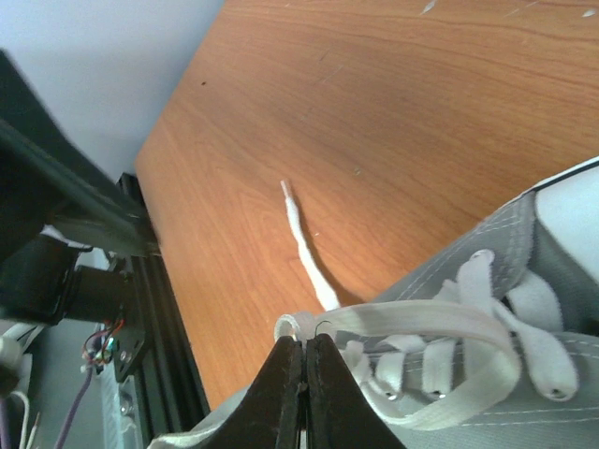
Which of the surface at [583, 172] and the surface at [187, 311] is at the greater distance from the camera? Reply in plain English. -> Of the surface at [583, 172] and the surface at [187, 311], the camera is farther from the surface at [187, 311].
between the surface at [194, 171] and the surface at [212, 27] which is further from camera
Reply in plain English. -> Between the surface at [212, 27] and the surface at [194, 171], the one that lies farther from the camera is the surface at [212, 27].
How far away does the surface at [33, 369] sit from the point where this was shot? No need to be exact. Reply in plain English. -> The depth of the surface at [33, 369] is 0.67 metres.
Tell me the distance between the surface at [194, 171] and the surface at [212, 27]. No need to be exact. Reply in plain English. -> As the crow flies, the surface at [194, 171] to the surface at [212, 27] is 0.28 metres.
